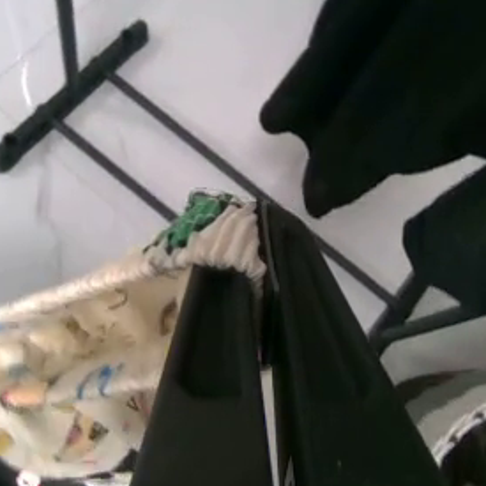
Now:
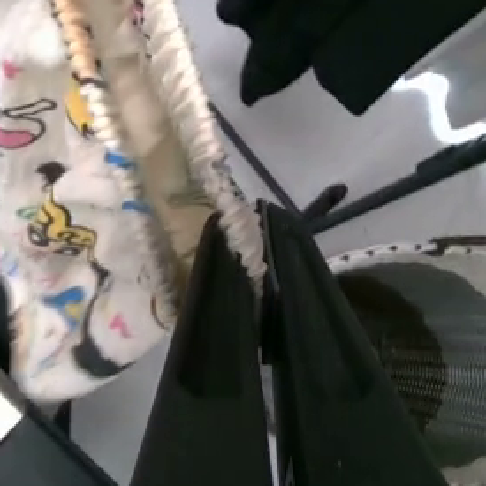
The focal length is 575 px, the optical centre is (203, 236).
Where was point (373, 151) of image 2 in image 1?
hidden
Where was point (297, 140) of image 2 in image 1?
[374, 214]
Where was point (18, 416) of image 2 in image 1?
out of view
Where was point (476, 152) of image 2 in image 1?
out of view
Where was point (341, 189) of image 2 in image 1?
hidden
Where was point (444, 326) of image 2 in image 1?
out of view
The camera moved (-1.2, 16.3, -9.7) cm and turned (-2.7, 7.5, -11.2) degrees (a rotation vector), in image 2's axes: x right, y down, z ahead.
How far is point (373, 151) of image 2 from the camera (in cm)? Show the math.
Match in image 1: hidden, so can't triangulate
Estimated depth ≈ 128.3 cm
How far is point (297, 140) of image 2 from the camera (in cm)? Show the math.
Match in image 1: (374, 214)
Lens distortion: small
Corrected for the turn = (374, 214) rotated by (2.7, -7.5, 11.2) degrees = (299, 214)
Shift in y = 214 - 140 = 74 px
Pixels from centre = 214 - 236 = -22 px
Depth = (focal length * move down - pixels from centre * move ahead) / shift = (575 * 16.3 - (-22) * (-9.7)) / 74 = (9372.5 - 213.4) / 74 = 9159.1 / 74 = 123.8 cm
